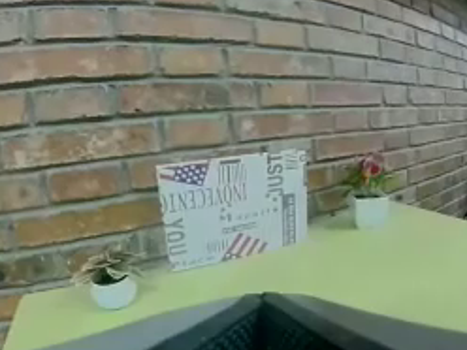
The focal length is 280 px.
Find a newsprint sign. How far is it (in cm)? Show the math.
Pixel: (226, 209)
Opposite edges: (164, 218), (306, 197)
Span in the image = sqrt((306 - 164)**2 + (218 - 197)**2) = 144 px
Actual span ~ 24.6 cm
Depth = focal length * actual span / span in the image = 280 * 24.6 / 144 = 47.8 cm
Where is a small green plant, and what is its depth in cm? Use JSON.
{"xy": [108, 266], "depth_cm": 32.2}
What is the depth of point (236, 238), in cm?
46.3
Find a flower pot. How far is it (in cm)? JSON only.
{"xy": [371, 211], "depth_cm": 52.7}
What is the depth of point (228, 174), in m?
0.444
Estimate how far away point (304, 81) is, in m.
0.557
